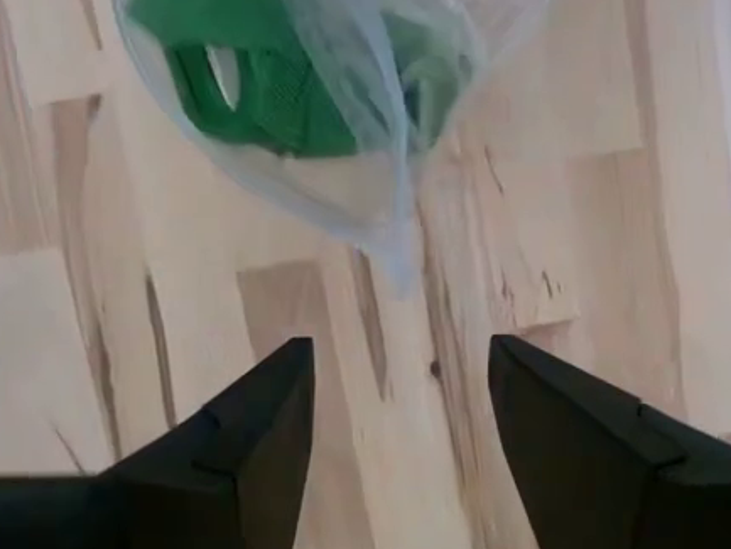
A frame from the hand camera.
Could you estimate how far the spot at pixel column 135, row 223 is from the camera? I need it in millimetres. Around 282 mm
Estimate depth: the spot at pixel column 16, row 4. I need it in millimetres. Around 269 mm
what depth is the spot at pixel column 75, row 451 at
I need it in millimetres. Around 295 mm
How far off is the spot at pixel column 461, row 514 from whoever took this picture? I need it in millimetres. Around 306 mm
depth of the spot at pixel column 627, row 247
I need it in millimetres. Around 292 mm
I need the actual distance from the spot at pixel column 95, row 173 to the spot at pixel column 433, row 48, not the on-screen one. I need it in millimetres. Around 184 mm
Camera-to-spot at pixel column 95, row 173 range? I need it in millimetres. Around 279 mm
